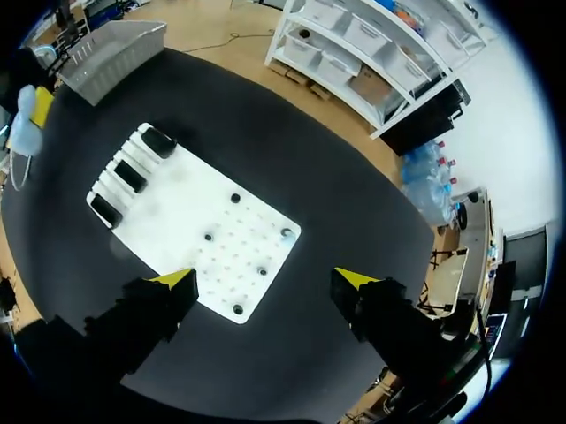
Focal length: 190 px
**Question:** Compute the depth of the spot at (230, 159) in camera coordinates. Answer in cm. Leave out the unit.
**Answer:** 25.8

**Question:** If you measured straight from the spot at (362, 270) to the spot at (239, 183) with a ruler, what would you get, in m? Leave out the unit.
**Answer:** 0.245

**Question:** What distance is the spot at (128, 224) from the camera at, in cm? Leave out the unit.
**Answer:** 19.5

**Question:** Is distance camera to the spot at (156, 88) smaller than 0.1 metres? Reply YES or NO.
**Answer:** NO

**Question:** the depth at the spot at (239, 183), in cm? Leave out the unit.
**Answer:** 25.5

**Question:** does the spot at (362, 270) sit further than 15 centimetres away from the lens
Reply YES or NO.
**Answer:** YES

